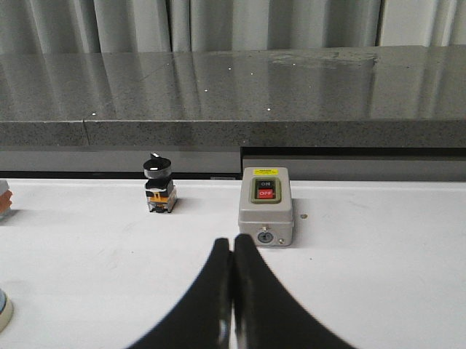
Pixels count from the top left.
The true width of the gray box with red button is 2.2 inches.
